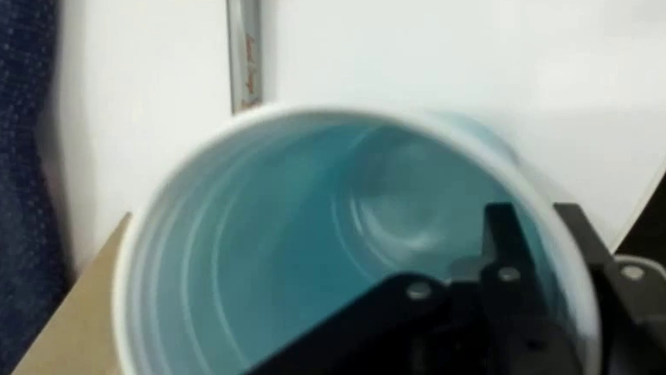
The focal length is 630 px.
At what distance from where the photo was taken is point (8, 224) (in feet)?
0.93

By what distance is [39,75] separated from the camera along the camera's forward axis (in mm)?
267

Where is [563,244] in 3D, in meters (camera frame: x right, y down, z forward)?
(0.049, 0.012, 0.129)

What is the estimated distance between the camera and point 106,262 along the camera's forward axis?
27.7cm

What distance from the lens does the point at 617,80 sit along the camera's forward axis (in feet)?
0.68

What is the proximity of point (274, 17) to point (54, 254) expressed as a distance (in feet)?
0.45

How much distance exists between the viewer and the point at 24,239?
0.921 ft

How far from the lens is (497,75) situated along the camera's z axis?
219 mm

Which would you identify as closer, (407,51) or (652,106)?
(652,106)

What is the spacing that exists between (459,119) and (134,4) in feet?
0.44

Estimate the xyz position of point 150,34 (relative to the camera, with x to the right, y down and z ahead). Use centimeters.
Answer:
(-7.0, -6.0, 25.8)

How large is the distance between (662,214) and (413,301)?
35.86 inches

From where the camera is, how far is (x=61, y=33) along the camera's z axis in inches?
10.65

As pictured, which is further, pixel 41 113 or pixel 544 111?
pixel 41 113

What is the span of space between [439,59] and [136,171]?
13.3cm

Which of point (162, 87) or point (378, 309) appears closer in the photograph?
point (378, 309)

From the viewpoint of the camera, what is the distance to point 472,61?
0.724 feet

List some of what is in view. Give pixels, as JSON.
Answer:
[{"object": "cup", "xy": [246, 243]}]
